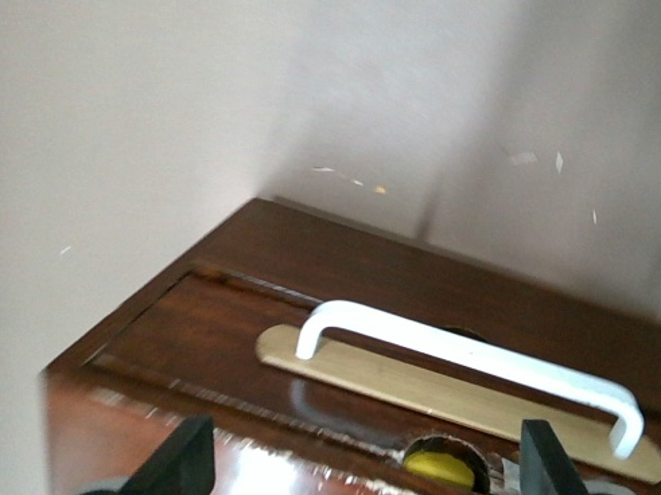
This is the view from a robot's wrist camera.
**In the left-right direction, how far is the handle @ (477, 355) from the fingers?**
Right: 4.3 cm

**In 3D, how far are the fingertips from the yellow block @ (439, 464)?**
Roughly 6.8 cm

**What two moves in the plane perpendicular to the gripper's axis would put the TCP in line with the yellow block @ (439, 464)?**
Right: 2.6 cm; down: 3.8 cm

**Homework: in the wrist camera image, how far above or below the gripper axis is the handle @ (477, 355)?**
Up: 0.4 cm

